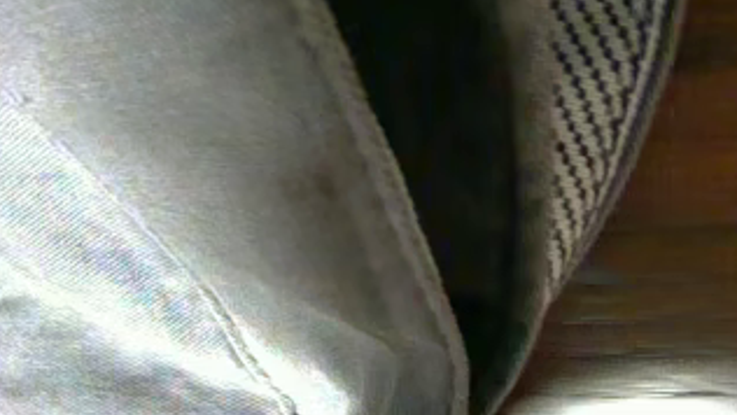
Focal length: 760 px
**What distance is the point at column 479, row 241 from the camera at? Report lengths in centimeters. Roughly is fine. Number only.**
9

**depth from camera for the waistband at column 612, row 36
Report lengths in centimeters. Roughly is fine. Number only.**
7

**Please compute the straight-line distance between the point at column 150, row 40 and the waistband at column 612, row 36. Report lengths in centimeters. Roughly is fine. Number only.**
5

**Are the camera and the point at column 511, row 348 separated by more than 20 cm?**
No

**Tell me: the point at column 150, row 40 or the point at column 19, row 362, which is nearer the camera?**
point at column 150, row 40

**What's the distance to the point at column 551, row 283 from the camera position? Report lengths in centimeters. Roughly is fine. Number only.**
9

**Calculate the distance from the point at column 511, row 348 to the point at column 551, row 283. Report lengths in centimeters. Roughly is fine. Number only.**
1

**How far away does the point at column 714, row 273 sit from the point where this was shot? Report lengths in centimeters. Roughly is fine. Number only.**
8

